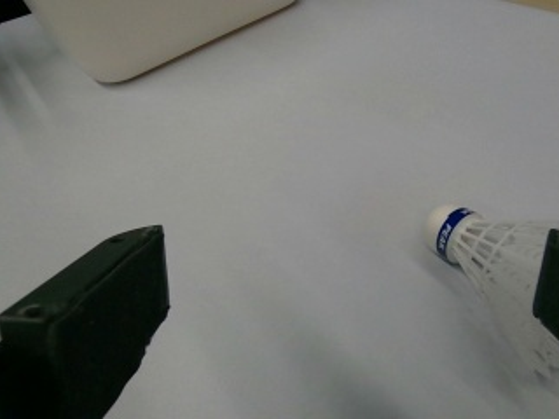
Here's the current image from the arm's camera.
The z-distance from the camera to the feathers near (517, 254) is 13.5 centimetres.
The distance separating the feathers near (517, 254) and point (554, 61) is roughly 21.8 centimetres.
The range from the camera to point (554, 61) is 26.7 centimetres.
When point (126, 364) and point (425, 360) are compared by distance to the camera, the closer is point (126, 364).
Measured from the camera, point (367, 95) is 27.8 centimetres away.
